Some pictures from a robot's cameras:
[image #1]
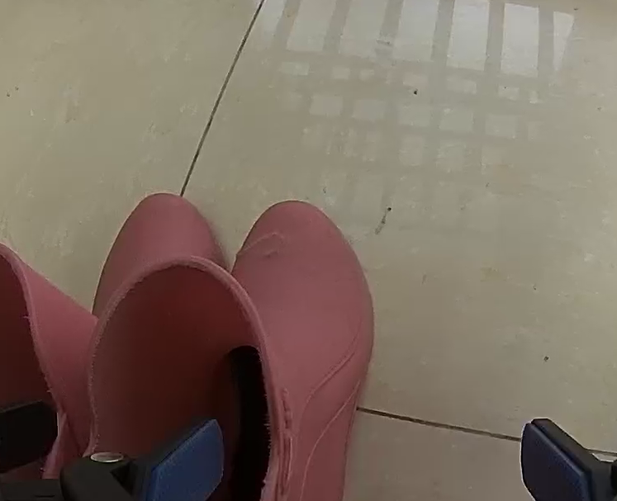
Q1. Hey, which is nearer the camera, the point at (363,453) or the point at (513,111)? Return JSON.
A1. {"value": "point at (363,453)"}

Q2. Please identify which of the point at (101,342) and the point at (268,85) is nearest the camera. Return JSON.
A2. {"value": "point at (101,342)"}

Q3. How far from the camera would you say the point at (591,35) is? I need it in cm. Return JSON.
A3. {"value_cm": 44.9}

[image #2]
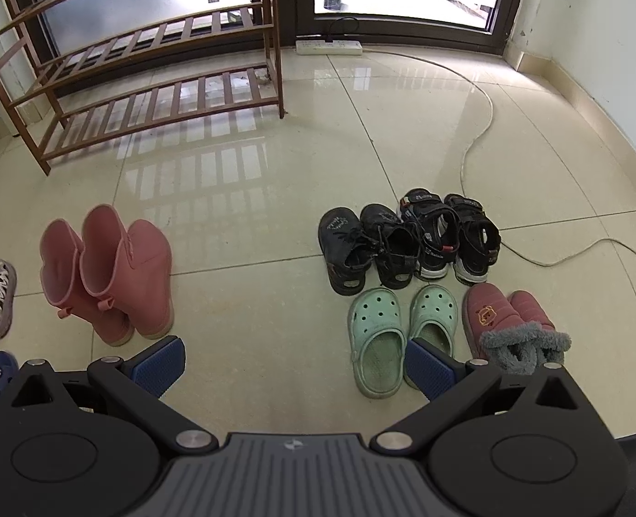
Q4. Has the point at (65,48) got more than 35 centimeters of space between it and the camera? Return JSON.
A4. {"value": true}

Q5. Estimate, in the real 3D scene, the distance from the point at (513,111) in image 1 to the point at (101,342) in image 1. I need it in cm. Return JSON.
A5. {"value_cm": 35.2}

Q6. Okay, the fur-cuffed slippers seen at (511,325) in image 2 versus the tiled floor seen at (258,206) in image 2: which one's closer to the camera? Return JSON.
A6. {"value": "fur-cuffed slippers"}

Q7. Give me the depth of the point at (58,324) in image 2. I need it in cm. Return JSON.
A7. {"value_cm": 50.4}

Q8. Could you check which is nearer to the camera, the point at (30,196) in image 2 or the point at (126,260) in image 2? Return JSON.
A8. {"value": "point at (126,260) in image 2"}

